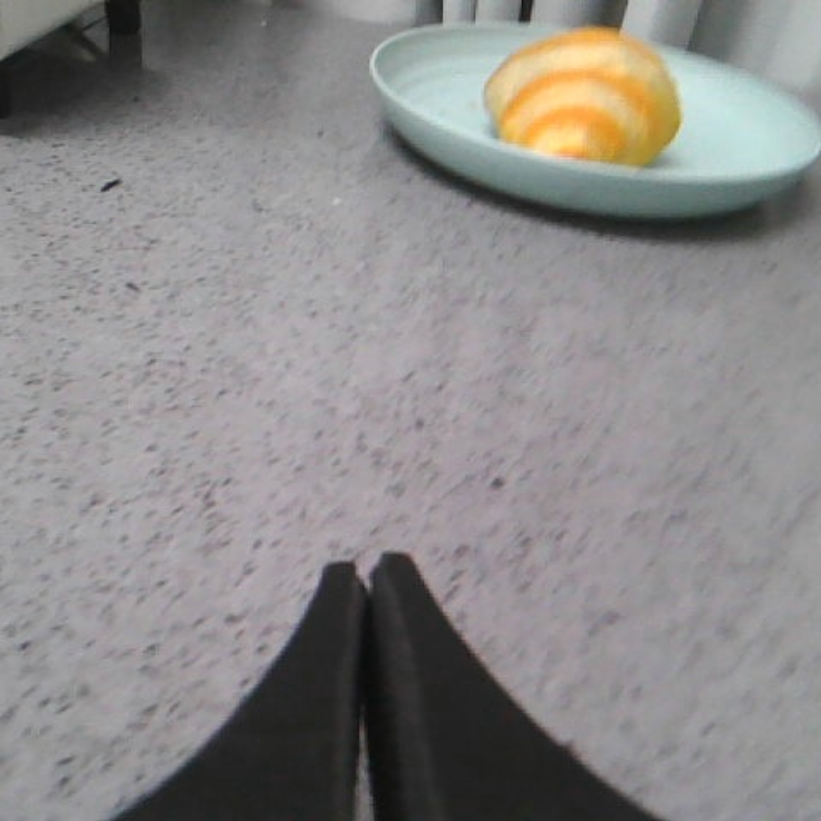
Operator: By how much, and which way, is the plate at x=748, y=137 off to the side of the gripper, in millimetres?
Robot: My estimate is 183 mm right.
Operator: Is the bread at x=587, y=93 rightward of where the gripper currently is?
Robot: Yes.
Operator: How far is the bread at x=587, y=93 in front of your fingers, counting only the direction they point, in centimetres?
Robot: Estimated 25.9 cm.
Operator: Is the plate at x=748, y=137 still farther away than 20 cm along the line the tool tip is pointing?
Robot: Yes.
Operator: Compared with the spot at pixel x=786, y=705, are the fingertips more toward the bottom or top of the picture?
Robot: The fingertips are closer to the top edge than the spot at pixel x=786, y=705.
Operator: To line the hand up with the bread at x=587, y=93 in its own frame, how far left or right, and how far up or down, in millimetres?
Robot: Move 88 mm right and 65 mm up.
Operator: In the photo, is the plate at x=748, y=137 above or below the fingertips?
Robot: The plate at x=748, y=137 appears above the fingertips in the photo.
